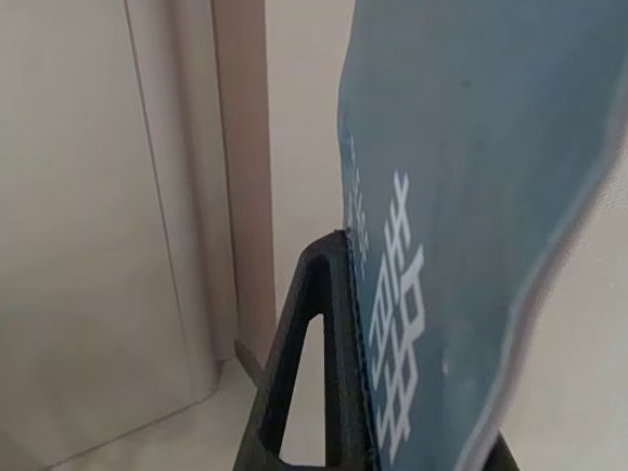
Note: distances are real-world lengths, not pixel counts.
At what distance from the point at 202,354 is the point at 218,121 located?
0.397 meters

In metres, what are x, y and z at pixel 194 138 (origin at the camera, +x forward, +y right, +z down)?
(0.869, -0.148, -0.118)

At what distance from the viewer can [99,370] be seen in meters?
0.984

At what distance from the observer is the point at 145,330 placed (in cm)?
99.4

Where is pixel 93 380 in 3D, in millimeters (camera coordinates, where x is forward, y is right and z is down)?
(987, -320, 209)

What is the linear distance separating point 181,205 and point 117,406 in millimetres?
353

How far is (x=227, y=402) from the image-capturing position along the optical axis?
1107mm

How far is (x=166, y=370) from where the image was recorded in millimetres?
1065

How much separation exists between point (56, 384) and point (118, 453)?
161 mm

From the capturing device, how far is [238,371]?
1.135m

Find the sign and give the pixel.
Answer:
(489,175)

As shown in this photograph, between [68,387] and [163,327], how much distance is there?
15.8 cm

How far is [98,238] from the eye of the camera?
2.829ft

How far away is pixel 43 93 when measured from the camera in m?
0.725

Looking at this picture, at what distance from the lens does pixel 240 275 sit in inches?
40.40
